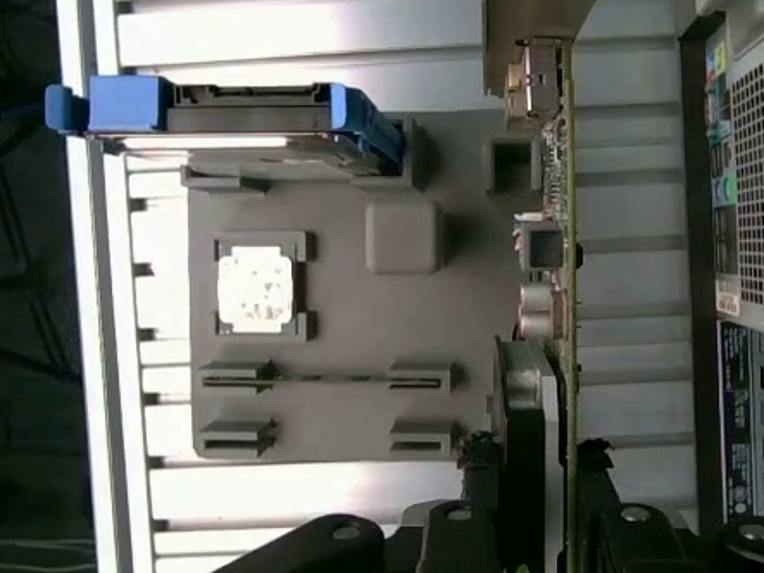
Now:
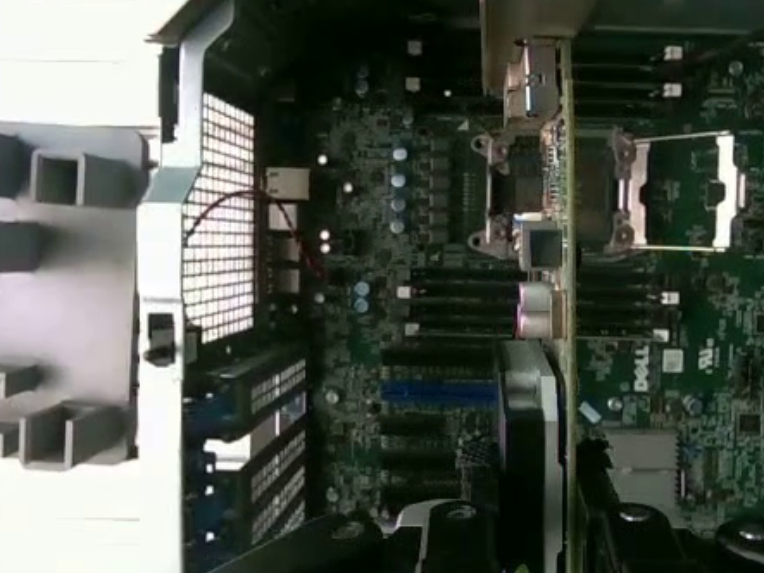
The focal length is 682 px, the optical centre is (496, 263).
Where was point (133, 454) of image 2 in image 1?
hidden
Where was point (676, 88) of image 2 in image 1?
out of view
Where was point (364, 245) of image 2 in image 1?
out of view
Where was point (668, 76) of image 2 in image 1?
out of view
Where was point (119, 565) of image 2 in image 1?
hidden
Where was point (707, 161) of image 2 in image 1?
out of view
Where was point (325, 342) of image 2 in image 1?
out of view
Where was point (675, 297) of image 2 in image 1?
out of view
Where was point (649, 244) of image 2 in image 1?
out of view
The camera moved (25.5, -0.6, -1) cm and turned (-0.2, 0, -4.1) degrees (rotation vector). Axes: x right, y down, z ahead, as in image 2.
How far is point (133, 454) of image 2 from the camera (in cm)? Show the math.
In image 1: hidden, so can't triangulate
Depth by eye ≈ 42.4 cm
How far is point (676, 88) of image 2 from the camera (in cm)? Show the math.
In image 1: out of view, so can't triangulate
Depth by eye ≈ 37.1 cm
